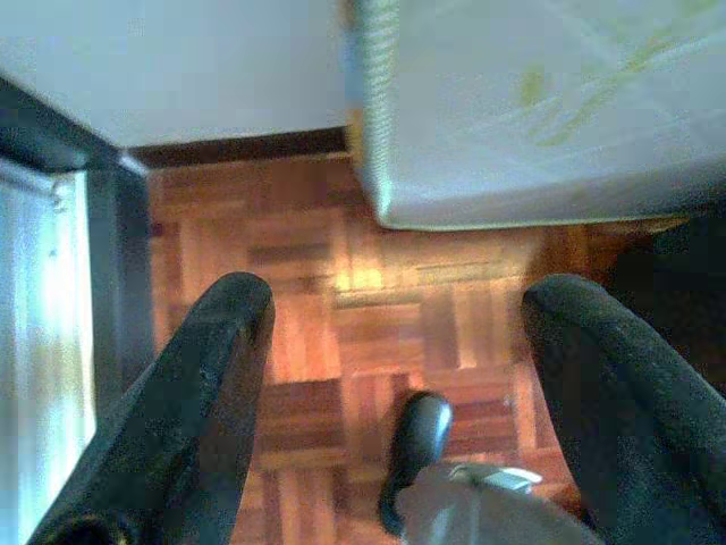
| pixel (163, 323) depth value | 67.1 cm |
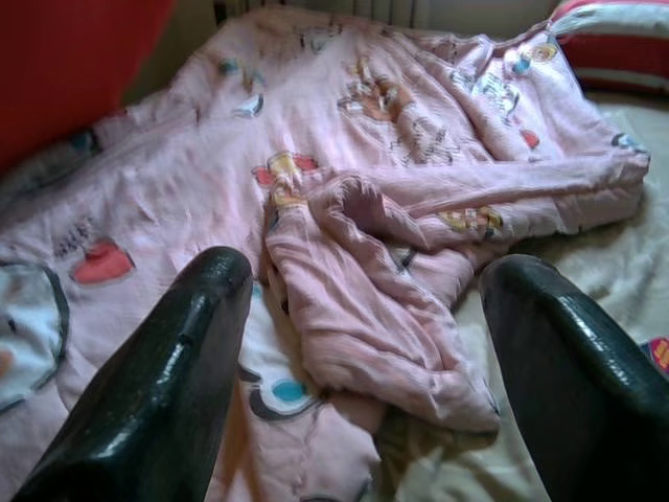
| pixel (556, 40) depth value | 100.3 cm |
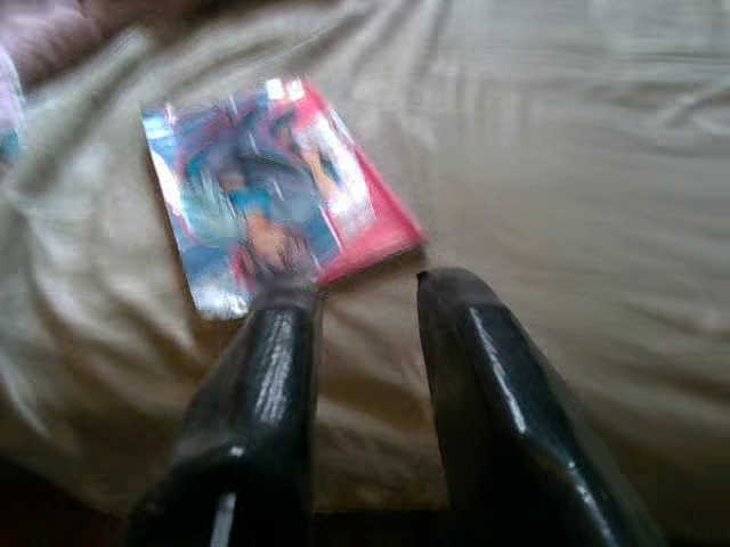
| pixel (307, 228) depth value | 30.3 cm |
